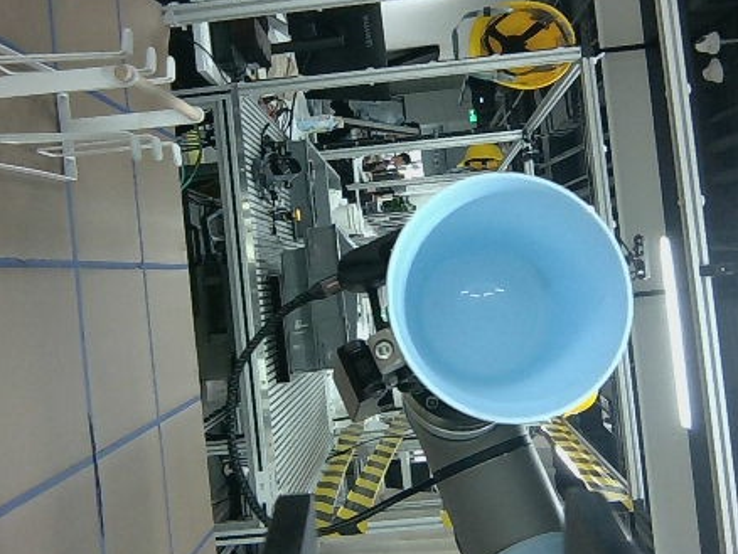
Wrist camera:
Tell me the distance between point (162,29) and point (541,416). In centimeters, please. 133 cm
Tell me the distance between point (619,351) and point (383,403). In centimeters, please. 15 cm
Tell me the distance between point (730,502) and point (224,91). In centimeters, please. 148 cm
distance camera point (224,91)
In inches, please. 79 in
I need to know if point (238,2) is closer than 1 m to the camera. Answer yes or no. no
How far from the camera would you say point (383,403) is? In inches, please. 15 in
